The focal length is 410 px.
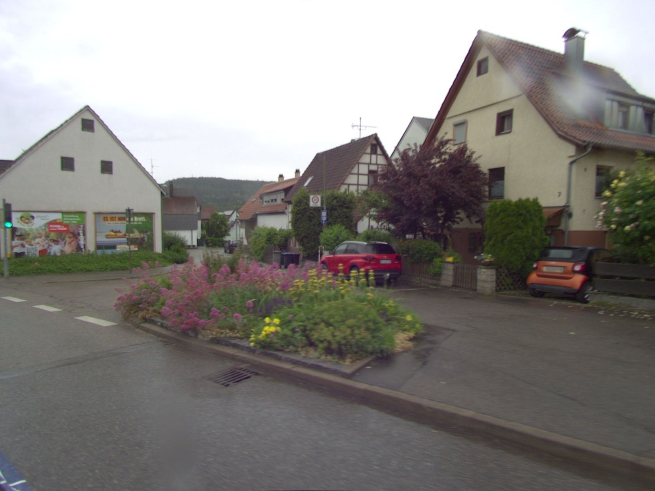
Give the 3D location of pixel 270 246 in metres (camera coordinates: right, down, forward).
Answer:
(-4.43, 0.08, 31.66)

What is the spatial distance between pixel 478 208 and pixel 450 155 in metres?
4.04

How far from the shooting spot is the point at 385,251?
48.2ft

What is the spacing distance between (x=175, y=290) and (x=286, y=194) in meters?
31.9

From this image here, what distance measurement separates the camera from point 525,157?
50.4 ft

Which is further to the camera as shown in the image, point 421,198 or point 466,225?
point 466,225

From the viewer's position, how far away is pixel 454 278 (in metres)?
14.1

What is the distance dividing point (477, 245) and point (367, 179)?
13.2 metres

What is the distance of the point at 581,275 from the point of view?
11000 millimetres

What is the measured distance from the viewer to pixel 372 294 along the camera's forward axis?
20.5ft

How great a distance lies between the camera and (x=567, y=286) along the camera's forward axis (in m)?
11.2

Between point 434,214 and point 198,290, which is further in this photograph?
point 434,214

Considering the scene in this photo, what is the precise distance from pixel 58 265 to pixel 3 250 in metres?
3.84

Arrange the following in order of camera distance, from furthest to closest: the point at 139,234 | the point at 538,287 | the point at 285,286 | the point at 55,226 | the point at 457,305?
the point at 139,234 > the point at 55,226 > the point at 538,287 > the point at 457,305 > the point at 285,286

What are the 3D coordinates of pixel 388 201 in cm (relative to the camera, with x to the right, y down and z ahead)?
(255, -183, 1737)

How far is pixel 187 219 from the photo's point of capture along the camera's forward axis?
5864 centimetres

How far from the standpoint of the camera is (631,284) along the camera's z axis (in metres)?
9.34

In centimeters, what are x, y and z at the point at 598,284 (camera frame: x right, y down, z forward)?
(644, 91, 1004)

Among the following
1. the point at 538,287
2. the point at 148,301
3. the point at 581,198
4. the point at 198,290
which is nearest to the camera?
the point at 198,290

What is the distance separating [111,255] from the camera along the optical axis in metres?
23.0

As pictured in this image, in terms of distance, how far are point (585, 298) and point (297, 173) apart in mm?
36341

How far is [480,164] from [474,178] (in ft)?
4.25
